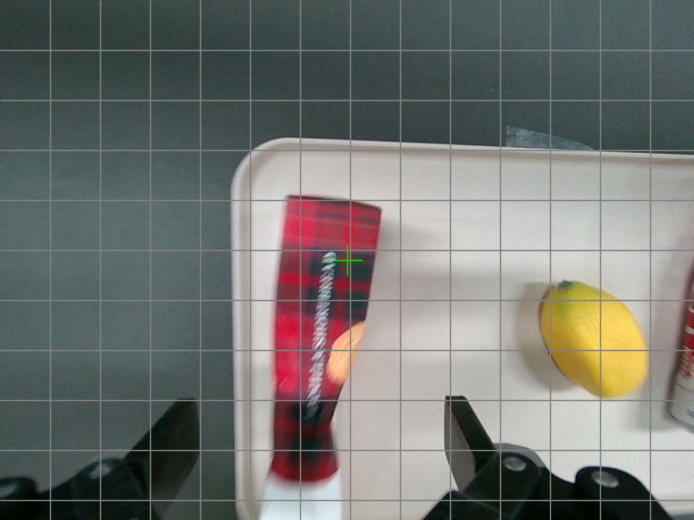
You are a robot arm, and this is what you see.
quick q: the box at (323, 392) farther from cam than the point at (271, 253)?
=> no
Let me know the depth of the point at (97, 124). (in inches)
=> around 9.9 in
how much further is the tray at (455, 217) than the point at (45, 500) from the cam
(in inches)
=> around 7.3 in
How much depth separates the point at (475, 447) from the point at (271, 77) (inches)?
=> around 5.9 in
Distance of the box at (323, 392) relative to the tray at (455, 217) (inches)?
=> around 6.4 in
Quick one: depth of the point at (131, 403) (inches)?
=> around 10.5 in
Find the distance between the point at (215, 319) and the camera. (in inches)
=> around 10.6 in
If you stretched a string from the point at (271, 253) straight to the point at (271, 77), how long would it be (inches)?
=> around 4.4 in
